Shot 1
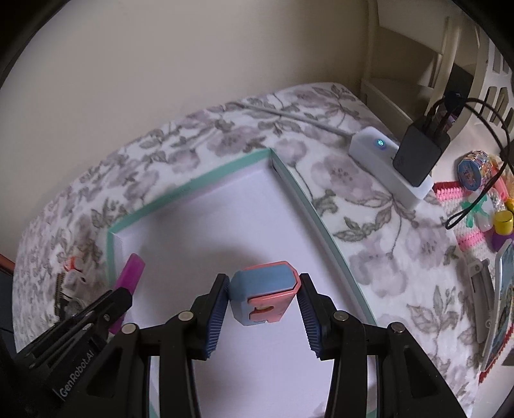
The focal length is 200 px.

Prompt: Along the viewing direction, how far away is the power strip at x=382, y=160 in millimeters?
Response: Approximately 186 mm.

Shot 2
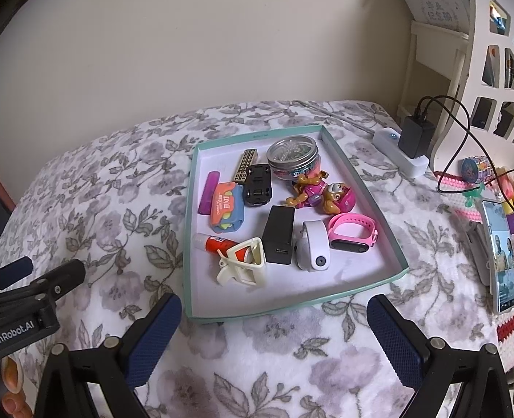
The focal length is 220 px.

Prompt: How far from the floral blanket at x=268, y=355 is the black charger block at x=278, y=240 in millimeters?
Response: Approximately 112 mm.

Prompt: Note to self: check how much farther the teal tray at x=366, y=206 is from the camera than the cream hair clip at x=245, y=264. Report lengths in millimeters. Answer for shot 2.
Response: Approximately 77 mm.

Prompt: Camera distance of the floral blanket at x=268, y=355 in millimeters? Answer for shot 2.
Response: Approximately 177 mm.

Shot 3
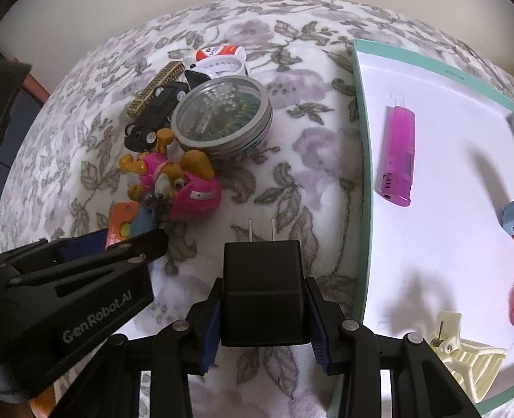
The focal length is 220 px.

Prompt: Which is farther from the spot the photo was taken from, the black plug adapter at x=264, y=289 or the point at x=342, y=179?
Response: The point at x=342, y=179.

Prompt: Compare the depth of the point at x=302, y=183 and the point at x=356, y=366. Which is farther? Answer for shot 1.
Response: The point at x=302, y=183.

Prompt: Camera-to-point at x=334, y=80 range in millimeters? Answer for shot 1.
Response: Approximately 330 mm.

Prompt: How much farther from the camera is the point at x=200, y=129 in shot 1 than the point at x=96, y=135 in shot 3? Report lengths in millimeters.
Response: 77 mm.

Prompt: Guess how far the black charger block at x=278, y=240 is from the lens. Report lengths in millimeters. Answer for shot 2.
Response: Approximately 212 mm.

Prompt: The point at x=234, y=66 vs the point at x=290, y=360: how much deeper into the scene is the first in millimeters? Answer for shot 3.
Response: Approximately 77 mm.

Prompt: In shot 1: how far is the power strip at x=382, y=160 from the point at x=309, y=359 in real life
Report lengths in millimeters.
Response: Approximately 218 mm.

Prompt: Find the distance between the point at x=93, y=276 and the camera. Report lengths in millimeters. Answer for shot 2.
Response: Approximately 254 mm.

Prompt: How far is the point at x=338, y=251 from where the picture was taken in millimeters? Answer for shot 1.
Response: Approximately 150 mm.

